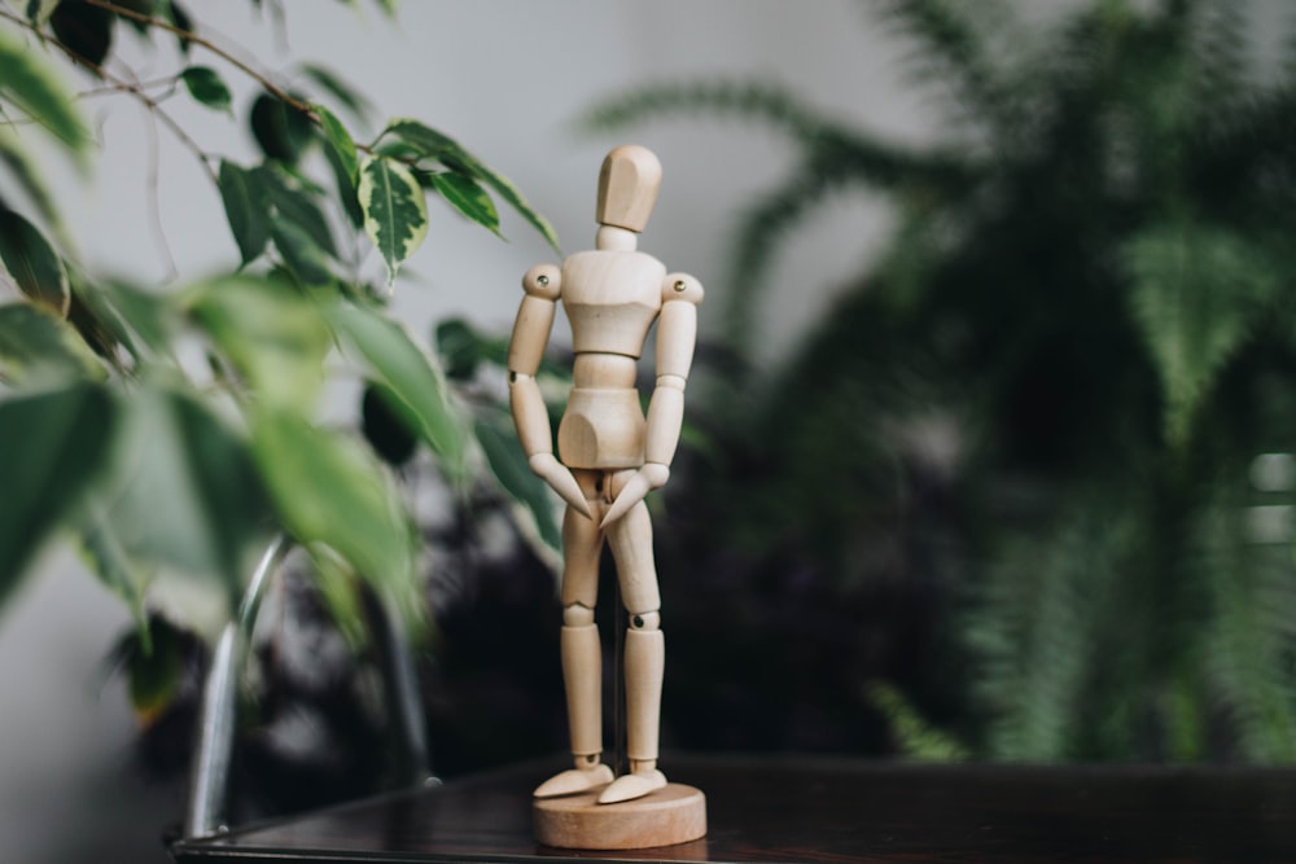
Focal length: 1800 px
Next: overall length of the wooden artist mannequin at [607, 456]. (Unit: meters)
0.278 m
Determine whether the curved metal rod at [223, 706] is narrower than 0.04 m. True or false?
True
